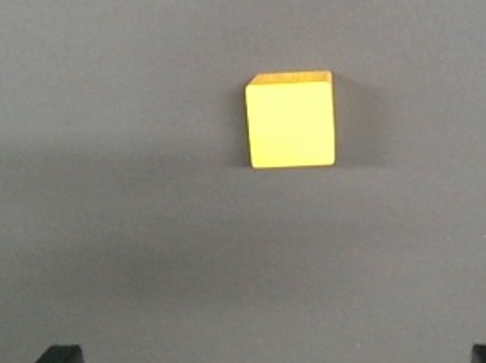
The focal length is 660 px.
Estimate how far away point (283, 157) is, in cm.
38.1
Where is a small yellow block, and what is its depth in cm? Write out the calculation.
Location: (290, 106)
Opposite edges: (248, 121), (334, 117)
Span in pixels = √((334 − 248)² + (121 − 117)²) = 86 px
Actual span ≈ 4.8 cm
Distance = focal length × actual span ÷ span in pixels = 660 × 4.8 ÷ 86 = 36.8 cm
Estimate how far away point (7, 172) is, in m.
0.443
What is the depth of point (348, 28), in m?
0.418
